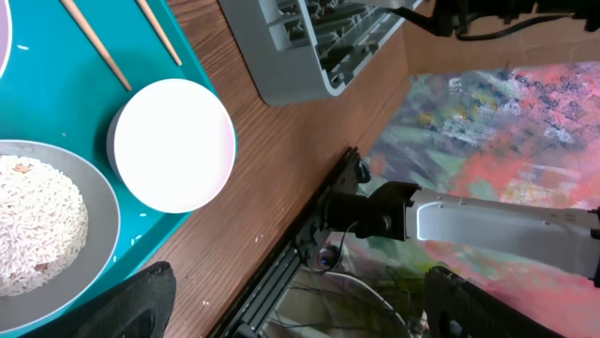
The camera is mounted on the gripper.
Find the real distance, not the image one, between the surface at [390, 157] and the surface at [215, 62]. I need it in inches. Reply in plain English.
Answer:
The real-world distance between the surface at [390, 157] and the surface at [215, 62] is approximately 35.0 in.
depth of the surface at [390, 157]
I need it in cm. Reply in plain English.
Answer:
In camera coordinates, the surface at [390, 157] has a depth of 112.7 cm.
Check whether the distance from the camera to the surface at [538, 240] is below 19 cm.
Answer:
No.
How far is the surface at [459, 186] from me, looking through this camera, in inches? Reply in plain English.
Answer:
The estimated depth of the surface at [459, 186] from the camera is 40.8 in.
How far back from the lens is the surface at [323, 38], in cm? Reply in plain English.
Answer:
Measured from the camera, the surface at [323, 38] is 45.4 cm away.
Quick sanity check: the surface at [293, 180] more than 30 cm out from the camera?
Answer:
Yes.
